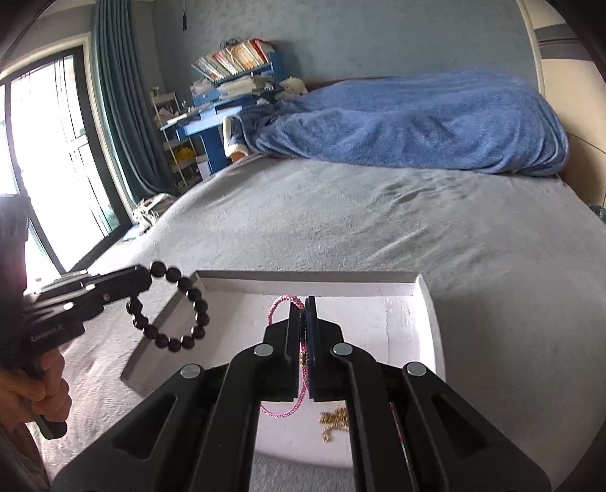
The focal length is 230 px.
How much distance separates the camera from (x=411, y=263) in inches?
11.81

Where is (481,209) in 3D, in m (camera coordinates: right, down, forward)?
(0.371, -0.079, 0.368)

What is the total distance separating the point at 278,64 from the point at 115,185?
1.667 m

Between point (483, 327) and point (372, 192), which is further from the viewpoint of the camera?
point (372, 192)

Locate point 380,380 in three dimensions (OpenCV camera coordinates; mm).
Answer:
(25, 41, 61)

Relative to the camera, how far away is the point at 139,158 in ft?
4.940

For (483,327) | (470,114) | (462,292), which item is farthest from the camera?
(470,114)

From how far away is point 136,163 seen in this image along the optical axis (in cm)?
146.7

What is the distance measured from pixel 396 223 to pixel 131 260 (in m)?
0.563

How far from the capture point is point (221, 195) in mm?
650

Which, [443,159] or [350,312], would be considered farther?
[443,159]

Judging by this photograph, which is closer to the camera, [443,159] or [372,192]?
[372,192]

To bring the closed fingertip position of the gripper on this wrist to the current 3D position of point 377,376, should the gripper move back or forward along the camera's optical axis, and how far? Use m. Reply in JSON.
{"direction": "back", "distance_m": 0.066}

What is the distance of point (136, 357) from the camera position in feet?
0.638

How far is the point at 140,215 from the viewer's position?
1392mm

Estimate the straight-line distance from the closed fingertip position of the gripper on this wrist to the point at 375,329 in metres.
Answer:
0.128

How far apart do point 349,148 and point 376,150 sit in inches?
3.79

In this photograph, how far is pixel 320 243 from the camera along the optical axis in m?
0.377

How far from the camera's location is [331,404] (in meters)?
0.166

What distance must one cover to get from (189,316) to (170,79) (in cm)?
238.9

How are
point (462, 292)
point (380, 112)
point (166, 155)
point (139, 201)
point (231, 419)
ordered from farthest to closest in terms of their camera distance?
point (166, 155)
point (139, 201)
point (380, 112)
point (462, 292)
point (231, 419)

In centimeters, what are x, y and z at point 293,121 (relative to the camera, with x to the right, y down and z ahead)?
(-2.6, -51.1, 84.2)

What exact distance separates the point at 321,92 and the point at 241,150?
1.675 feet

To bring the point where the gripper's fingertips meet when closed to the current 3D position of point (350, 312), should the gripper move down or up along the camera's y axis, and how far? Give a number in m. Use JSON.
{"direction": "down", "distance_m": 0.034}

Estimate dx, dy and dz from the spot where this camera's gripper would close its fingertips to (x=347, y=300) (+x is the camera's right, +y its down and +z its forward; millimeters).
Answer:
(53, 23, 132)

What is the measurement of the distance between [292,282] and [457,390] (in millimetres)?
217

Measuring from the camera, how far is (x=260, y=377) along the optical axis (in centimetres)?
6.9
